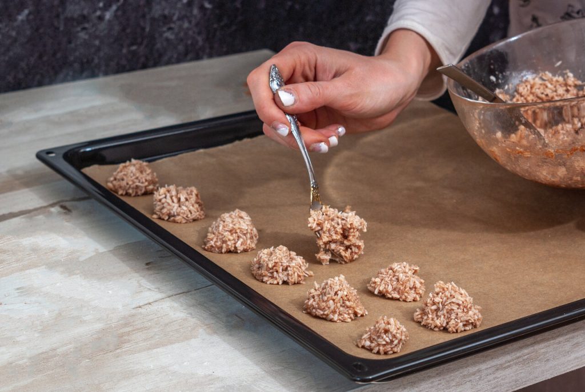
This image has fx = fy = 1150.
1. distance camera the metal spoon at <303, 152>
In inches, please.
about 31.6 in
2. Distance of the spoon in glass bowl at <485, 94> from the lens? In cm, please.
about 83.7 cm
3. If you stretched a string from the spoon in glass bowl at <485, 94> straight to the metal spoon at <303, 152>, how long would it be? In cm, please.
about 14.3 cm
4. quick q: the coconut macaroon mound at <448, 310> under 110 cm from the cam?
yep
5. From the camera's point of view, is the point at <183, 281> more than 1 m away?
nope
